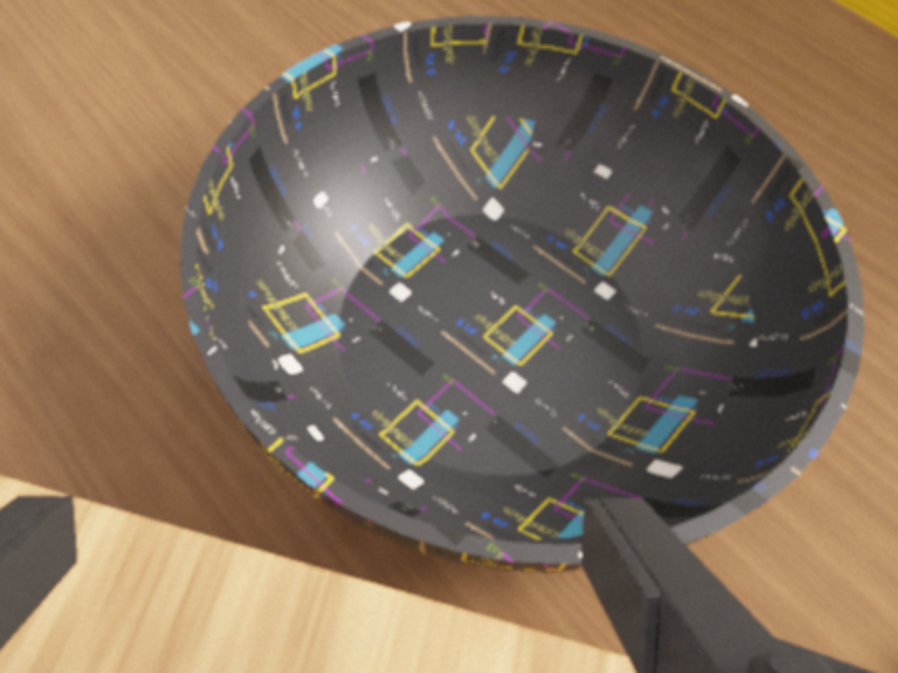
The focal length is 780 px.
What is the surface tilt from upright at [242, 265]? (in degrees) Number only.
33

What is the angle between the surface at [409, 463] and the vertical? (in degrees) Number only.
55

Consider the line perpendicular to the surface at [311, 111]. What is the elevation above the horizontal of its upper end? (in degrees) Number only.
17

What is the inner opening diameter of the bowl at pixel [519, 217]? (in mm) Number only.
184

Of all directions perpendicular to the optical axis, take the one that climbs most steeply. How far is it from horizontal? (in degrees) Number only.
32

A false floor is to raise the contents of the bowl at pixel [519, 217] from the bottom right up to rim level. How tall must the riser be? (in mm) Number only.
57

